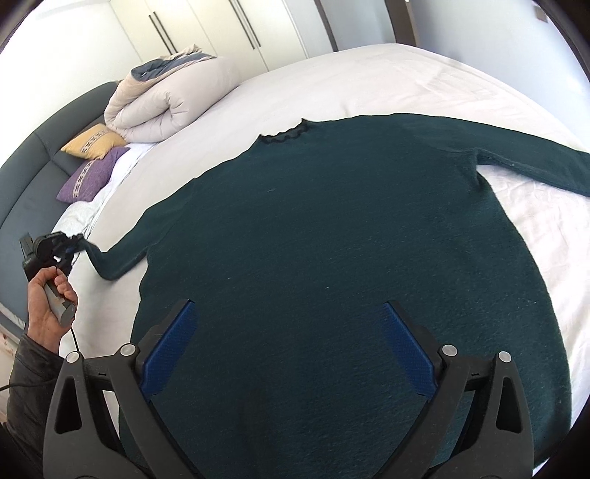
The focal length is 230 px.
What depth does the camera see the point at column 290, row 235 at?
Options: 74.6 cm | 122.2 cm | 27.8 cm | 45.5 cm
27.8 cm
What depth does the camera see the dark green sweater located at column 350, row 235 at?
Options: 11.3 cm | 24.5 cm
24.5 cm
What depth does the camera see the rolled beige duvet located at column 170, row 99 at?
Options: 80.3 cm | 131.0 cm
80.3 cm
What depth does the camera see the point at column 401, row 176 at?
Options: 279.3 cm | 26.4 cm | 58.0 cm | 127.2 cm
26.4 cm
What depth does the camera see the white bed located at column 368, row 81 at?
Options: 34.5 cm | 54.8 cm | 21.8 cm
54.8 cm
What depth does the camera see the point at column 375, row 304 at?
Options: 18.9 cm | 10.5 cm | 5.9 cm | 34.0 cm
18.9 cm
